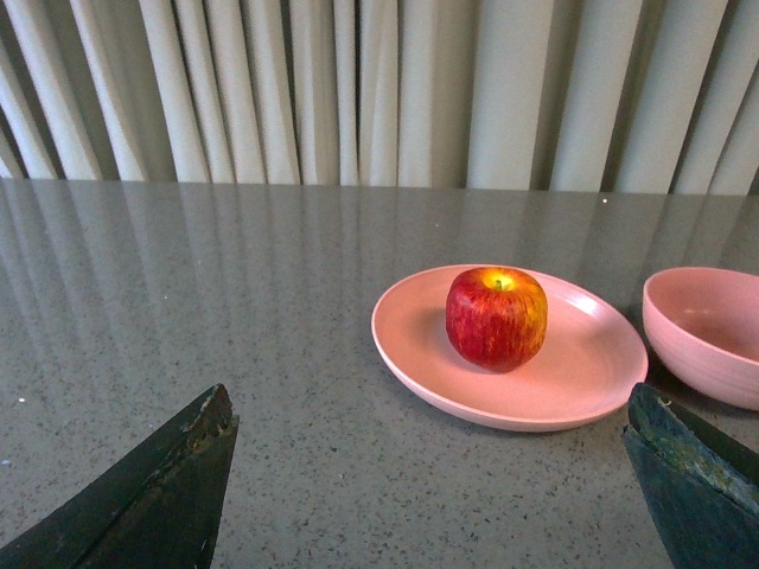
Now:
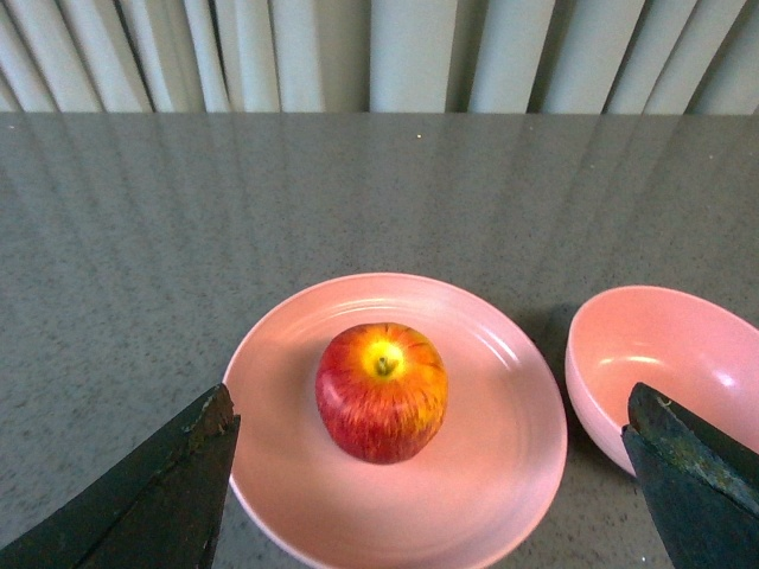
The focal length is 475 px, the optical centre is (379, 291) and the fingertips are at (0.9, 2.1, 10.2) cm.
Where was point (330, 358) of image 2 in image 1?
[459, 279]
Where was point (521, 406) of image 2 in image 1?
[607, 354]
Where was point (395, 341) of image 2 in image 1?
[507, 273]
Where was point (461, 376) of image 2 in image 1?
[556, 333]
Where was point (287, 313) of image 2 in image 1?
[416, 283]
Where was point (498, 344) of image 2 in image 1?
[586, 313]
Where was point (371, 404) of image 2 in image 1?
[493, 299]
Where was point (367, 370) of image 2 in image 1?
[487, 284]
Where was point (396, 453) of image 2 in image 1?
[509, 346]
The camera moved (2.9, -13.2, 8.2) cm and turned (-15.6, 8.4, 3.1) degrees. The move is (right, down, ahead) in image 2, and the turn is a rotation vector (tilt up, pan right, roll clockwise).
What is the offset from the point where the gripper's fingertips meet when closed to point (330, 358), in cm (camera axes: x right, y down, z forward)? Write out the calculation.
Match in image 1: (459, 279)
Lens distortion: small
With the camera's turn undone = (459, 279) rotated by (15.6, -8.4, -3.1) degrees = (386, 144)
Parallax in y = 144 − 358 = -214 px
Pixels from centre = 144 − 291 = -147 px
Depth = (focal length × move down − pixels from centre × move ahead) / parallax = (475 × (-13.2) − (-147) × 8.2) / (-214) = (-6270 − (-1205.4)) / (-214) = -5064.6 / (-214) = 23.7 cm
Right of the camera = (x − centre x) × depth / focal length = (330 − 379) × 23.7 / 475 = -2.4 cm
Down from the camera = (y − centre y) × depth / focal length = (358 − 291) × 23.7 / 475 = 3.3 cm
Offset = (right, down, depth) − fingertips = (-2.4, 3.3, 23.7) − (0.9, 2.1, 10.2) = (-3.3, 1.2, 13.5) cm
Between the fingers? no
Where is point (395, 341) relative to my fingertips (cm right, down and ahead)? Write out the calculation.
Match in image 1: (507, 273)
Lens distortion: small
With the camera's turn undone = (507, 273) rotated by (15.6, -8.4, -3.1) degrees = (434, 136)
Parallax in y = 136 − 341 = -205 px
Pixels from centre = 136 − 291 = -155 px
Depth = (focal length × move down − pixels from centre × move ahead) / parallax = (475 × (-13.2) − (-155) × 8.2) / (-205) = (-6270 − (-1271)) / (-205) = -4999 / (-205) = 24.4 cm
Right of the camera = (x − centre x) × depth / focal length = (395 − 379) × 24.4 / 475 = 0.8 cm
Down from the camera = (y − centre y) × depth / focal length = (341 − 291) × 24.4 / 475 = 2.6 cm
Offset = (right, down, depth) − fingertips = (0.8, 2.6, 24.4) − (0.9, 2.1, 10.2) = (-0.1, 0.5, 14.2) cm
Between the fingers? no
